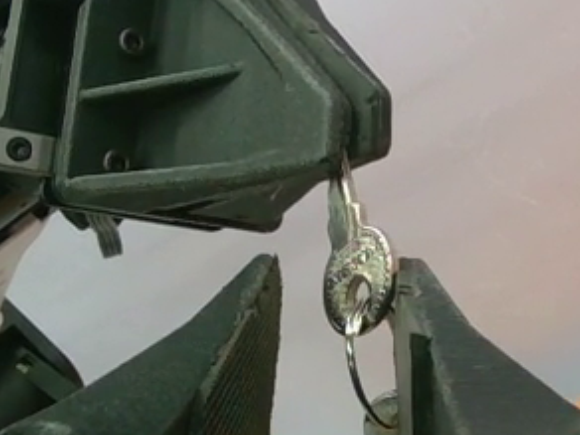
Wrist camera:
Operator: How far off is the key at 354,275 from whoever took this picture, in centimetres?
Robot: Depth: 13.8 centimetres.
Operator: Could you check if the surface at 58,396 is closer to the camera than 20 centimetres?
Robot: No.
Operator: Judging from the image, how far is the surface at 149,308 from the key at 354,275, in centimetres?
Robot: It comes to 64.4 centimetres.
